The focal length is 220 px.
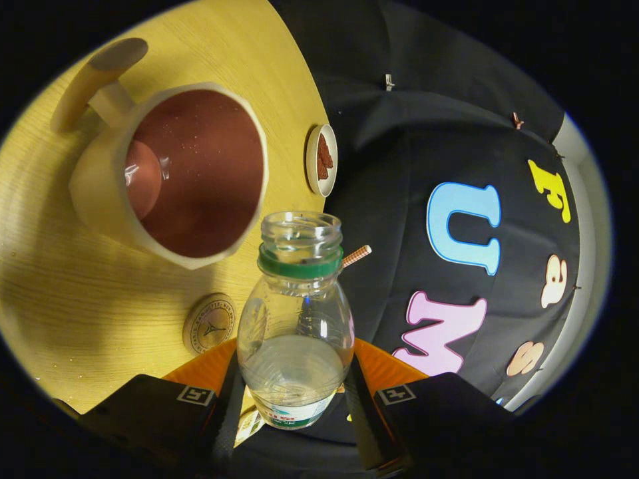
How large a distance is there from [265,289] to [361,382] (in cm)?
6.9

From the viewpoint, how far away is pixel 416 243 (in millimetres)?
604

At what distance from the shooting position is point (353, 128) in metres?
0.773

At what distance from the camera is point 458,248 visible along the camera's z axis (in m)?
0.567

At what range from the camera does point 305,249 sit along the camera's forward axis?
82mm

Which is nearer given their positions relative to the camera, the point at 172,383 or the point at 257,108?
the point at 172,383

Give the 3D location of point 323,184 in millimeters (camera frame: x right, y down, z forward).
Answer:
(14, -168, 568)

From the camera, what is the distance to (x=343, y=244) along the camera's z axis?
65.2 cm

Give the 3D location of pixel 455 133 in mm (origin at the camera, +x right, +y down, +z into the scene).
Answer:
(573, -500, 660)

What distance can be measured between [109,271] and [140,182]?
0.073 metres

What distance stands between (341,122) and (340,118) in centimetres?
2.7

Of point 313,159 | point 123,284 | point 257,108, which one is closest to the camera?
point 123,284

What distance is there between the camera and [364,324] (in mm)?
578

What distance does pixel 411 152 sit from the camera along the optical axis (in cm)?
68.3

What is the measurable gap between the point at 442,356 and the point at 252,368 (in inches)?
26.74

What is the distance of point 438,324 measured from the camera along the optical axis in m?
0.531

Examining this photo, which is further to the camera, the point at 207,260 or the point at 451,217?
the point at 451,217

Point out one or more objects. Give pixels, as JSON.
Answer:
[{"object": "cream cup", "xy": [98, 193]}]
